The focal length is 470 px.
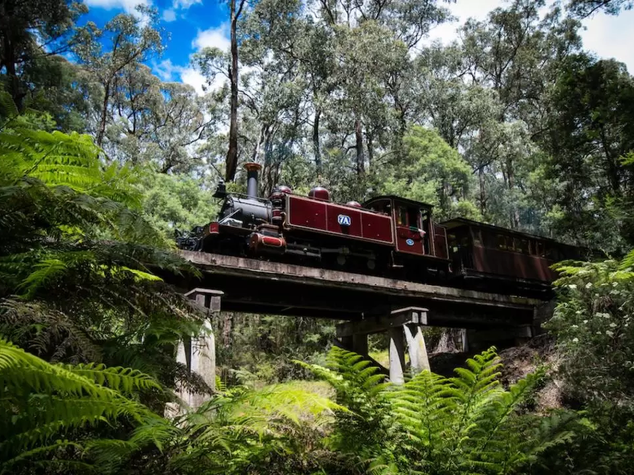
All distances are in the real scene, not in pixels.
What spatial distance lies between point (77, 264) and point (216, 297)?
5758mm

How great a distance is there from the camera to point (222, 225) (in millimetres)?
10272

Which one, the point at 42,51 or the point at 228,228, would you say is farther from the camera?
the point at 42,51

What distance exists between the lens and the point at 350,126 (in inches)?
1119

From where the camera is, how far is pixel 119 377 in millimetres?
1459

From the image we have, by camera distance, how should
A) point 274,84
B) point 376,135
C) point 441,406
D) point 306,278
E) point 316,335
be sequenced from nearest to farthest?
point 441,406 < point 306,278 < point 316,335 < point 274,84 < point 376,135

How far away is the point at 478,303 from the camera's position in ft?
38.8

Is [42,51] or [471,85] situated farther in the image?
[471,85]

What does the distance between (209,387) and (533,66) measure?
126ft

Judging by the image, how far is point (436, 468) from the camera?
2.51 meters

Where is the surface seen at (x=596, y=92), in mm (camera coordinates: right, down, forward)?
(8051, -4173, 13515)

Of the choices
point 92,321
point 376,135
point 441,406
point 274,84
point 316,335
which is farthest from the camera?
point 376,135

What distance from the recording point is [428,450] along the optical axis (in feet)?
8.63

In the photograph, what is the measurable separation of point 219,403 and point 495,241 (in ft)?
44.1

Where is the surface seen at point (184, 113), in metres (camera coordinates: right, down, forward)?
(-10.35, -9.74, 36.81)

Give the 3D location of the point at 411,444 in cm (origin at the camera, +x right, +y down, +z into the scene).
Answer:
(54, 119, 270)

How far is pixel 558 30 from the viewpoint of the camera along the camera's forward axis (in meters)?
32.6

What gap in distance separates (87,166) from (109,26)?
2888 cm

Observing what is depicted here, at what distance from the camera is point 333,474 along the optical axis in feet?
10.8

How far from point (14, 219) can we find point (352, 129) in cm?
2786

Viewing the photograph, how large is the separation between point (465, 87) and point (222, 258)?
82.8ft

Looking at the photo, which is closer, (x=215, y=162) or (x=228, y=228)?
(x=228, y=228)

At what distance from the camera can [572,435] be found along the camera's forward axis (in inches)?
113
